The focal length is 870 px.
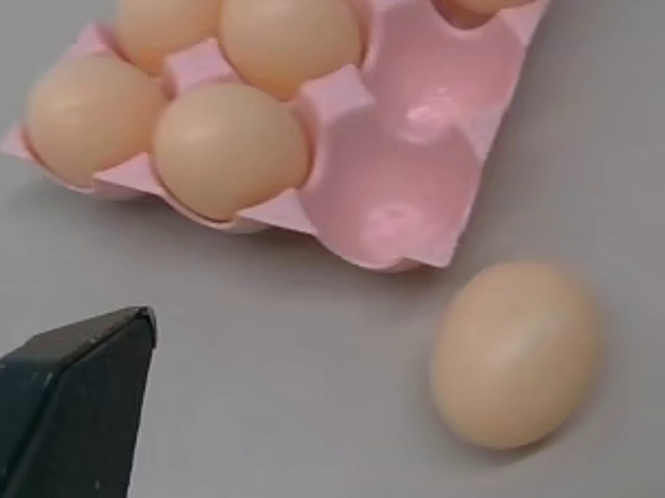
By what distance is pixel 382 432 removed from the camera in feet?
0.683

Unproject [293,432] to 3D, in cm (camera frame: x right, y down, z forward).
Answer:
(-0.9, 4.5, 21.1)

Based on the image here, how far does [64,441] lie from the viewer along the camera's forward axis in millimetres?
73

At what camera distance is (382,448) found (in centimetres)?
20.6

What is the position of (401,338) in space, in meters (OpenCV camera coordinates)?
(0.018, 0.023, 0.226)

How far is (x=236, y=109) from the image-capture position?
232mm

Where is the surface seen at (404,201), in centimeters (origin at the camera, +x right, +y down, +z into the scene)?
(2.0, -1.3, 24.8)

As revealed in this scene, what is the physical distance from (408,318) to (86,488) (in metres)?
0.157

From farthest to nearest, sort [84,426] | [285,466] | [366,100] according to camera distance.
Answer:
[366,100] > [285,466] > [84,426]

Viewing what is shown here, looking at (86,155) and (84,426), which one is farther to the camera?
(86,155)

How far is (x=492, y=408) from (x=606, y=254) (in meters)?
0.070

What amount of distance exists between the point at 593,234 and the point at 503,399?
74 millimetres

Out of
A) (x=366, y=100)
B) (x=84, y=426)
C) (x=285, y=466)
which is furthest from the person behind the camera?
(x=366, y=100)

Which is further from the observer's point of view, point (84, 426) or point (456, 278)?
point (456, 278)

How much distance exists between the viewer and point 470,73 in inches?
10.52

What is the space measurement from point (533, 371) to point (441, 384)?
0.069ft

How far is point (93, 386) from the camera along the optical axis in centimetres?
8.0

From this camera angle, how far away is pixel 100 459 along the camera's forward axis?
82 millimetres

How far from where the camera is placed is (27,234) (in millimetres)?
262

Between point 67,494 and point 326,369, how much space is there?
151 mm

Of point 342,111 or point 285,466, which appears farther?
point 342,111

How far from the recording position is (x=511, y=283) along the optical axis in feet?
0.650

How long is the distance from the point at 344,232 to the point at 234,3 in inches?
2.89
